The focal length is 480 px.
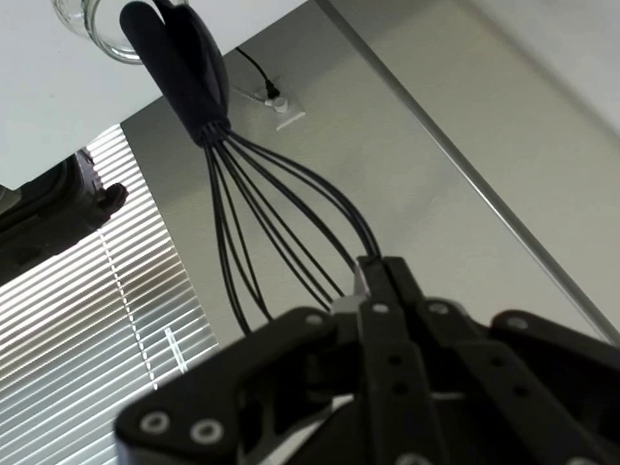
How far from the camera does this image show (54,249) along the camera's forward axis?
102.1 cm

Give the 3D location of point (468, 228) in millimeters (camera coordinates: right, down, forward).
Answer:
(287, -8, 868)

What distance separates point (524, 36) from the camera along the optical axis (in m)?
0.961

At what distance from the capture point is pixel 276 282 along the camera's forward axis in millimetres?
901

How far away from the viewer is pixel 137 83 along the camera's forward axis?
527 mm

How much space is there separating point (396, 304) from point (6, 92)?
48.4 cm

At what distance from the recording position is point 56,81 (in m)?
0.474

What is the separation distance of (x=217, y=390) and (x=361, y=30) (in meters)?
1.098

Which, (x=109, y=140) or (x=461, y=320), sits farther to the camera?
(x=109, y=140)

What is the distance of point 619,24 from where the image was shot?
75.3 cm

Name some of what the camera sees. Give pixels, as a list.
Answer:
- handle [170, 73]

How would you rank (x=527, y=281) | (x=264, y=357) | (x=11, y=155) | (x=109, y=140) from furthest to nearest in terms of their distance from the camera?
(x=109, y=140) → (x=527, y=281) → (x=11, y=155) → (x=264, y=357)

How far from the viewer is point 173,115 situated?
1072 millimetres

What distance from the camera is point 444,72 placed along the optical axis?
0.997m

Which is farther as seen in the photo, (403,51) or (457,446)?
(403,51)

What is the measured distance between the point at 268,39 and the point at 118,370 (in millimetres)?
794

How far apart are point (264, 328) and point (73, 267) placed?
3.523 feet

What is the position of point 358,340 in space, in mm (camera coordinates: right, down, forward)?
(12, 27, 120)
